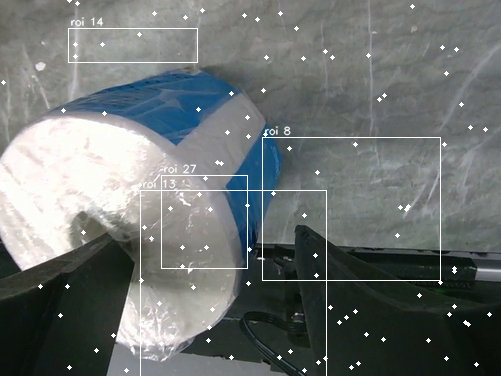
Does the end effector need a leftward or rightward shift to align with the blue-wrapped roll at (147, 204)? Left.
